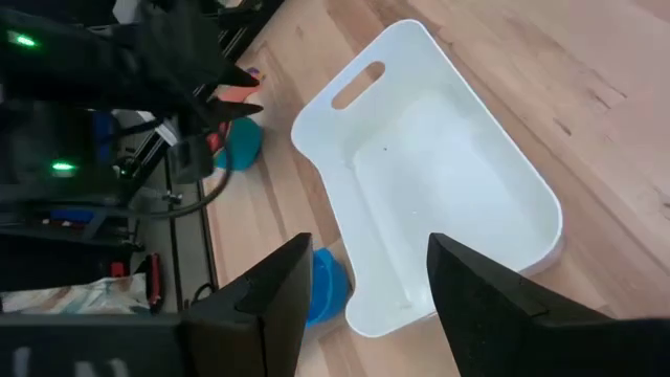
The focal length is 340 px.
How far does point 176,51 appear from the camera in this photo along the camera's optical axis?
25.8cm

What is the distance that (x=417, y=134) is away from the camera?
0.309m

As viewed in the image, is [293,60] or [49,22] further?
[293,60]

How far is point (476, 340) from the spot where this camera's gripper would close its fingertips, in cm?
4.2

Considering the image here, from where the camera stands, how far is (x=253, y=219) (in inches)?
17.34

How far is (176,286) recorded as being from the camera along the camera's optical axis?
6.877 ft

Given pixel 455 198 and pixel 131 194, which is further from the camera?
pixel 131 194

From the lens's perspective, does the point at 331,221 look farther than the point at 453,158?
Yes

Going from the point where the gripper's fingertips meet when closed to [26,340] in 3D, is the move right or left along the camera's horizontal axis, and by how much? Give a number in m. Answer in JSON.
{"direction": "left", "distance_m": 0.042}

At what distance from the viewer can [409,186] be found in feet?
0.985

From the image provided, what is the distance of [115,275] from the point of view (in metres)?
2.143

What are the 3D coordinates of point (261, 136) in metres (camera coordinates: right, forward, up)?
(-0.112, 0.480, 0.077)

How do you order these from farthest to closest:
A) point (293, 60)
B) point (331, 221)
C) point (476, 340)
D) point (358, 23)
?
point (293, 60) → point (358, 23) → point (331, 221) → point (476, 340)

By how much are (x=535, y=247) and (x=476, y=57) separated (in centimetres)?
16.5

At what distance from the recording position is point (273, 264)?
8.0 centimetres

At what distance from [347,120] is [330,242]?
122 mm

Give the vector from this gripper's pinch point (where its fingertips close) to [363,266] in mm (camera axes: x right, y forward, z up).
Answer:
(7, 151, -39)

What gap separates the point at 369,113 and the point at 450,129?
0.076 m

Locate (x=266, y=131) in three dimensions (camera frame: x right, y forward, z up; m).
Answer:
(-0.104, 0.476, 0.084)

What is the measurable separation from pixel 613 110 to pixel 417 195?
145 mm

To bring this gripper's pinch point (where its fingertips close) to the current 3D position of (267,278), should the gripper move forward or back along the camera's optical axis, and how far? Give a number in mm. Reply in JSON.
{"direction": "back", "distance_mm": 36}

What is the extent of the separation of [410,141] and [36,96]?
0.920 feet

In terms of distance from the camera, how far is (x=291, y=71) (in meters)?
0.473

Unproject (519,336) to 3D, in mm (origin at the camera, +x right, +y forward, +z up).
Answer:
(32, 60, -26)

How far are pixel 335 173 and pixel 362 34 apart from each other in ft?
0.618

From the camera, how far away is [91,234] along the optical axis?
7.672 ft

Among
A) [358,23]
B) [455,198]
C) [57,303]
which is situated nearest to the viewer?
[455,198]
